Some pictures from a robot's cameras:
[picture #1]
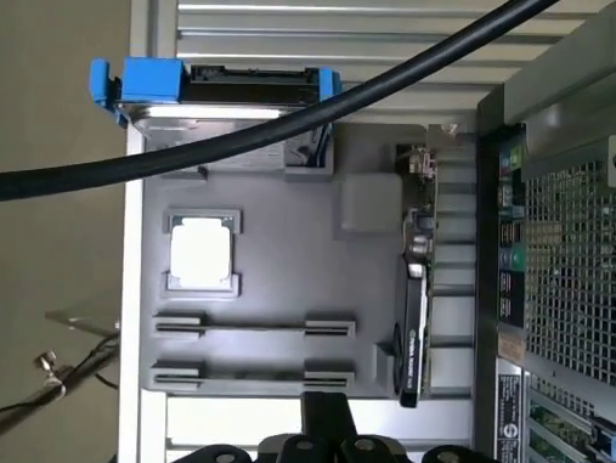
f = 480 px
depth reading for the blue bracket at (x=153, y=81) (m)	0.210
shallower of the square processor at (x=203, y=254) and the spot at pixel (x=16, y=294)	square processor at (x=203, y=254)
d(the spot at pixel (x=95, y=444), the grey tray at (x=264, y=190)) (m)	1.132
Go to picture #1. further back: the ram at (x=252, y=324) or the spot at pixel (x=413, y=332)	ram at (x=252, y=324)
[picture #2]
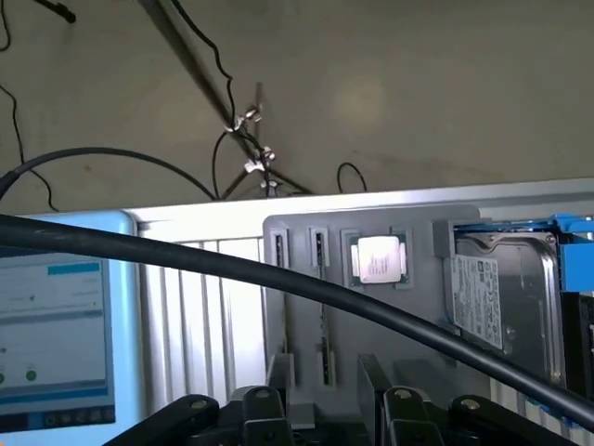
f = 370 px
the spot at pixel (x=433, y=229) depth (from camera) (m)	0.343
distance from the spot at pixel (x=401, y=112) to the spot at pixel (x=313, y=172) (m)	0.364
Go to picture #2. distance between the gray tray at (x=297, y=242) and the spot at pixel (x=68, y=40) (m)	1.383
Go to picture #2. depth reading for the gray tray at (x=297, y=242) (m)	0.347
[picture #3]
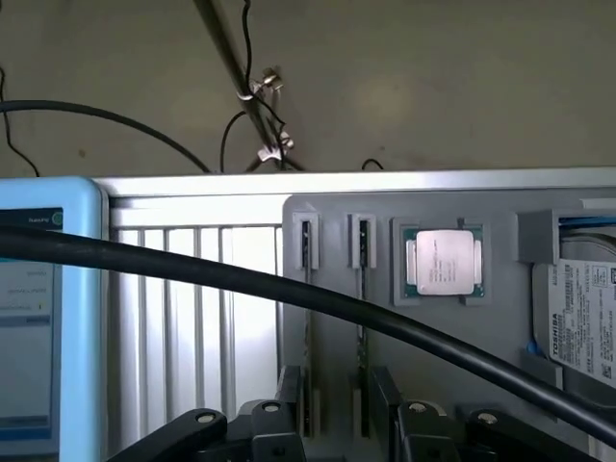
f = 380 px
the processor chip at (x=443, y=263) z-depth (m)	0.245
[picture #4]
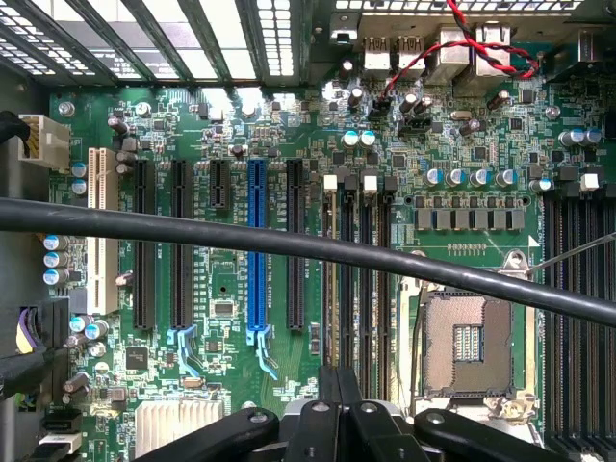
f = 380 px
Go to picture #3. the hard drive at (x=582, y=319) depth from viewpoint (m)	0.205
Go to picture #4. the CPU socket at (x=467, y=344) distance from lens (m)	0.210
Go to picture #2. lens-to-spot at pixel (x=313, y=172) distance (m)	1.218
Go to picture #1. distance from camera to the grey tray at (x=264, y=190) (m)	0.364
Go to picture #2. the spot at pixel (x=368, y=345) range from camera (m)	0.344
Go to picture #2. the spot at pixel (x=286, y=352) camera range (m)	0.335
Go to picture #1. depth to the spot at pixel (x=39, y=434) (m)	1.194
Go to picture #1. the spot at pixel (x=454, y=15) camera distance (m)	0.384
